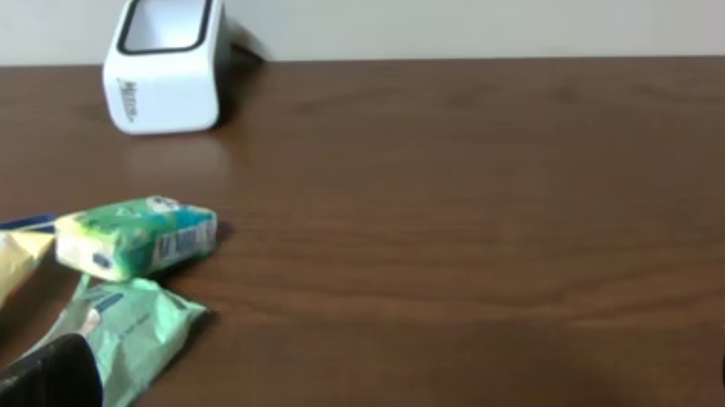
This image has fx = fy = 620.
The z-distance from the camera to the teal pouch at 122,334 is 0.28m.
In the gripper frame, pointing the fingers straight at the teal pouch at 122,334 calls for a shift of 0.13m to the left and 0.12m down.
